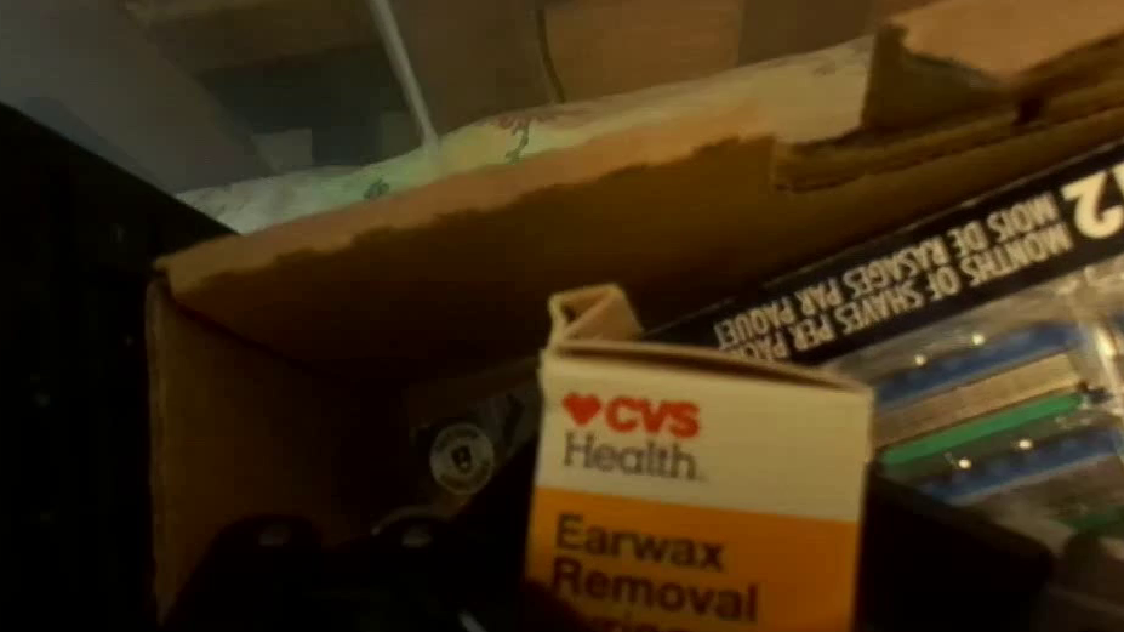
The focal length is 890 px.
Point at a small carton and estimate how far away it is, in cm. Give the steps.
Pixel: (702, 448)
Edge pixels: (537, 468), (861, 500)
Span in the image = √((861 − 537)² + (500 − 468)²) = 326 px
True span ≈ 3.8 cm
Distance = focal length × true span / span in the image = 890 × 3.8 / 326 = 10.4 cm
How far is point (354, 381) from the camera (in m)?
0.187
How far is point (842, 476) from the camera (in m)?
0.104
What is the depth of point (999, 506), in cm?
13.5
